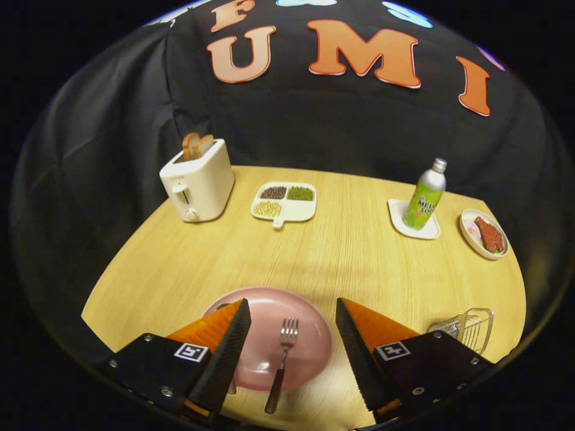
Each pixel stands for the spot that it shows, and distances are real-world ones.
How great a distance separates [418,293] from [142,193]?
1.058m

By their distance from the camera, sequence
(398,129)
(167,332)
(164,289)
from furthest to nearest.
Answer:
(398,129) > (164,289) > (167,332)

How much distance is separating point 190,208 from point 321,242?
12.58 inches

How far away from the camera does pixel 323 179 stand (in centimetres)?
64.1

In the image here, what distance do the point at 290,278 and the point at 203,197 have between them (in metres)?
0.282

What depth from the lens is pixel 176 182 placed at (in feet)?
1.248

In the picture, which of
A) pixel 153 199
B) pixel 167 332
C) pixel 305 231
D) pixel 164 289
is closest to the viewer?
pixel 167 332

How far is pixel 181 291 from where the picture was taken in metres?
0.314

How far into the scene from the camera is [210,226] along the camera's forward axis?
465 mm

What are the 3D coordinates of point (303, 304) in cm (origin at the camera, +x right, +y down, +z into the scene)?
(2.4, 15.9, 27.7)

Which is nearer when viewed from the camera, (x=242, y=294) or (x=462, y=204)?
(x=242, y=294)

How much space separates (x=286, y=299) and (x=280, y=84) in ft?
2.400

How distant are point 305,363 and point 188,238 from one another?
1.289 feet

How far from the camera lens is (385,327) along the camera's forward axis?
86 mm

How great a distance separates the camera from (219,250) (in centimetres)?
40.2

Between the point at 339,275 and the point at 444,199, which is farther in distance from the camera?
the point at 444,199

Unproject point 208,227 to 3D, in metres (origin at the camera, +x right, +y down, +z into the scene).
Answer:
(-0.197, 0.032, 0.463)

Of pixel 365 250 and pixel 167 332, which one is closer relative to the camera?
pixel 167 332

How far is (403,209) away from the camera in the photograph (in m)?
0.469

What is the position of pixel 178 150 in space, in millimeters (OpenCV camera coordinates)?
(-524, -364, 796)

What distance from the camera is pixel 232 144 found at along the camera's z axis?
804mm

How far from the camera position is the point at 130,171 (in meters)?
0.640
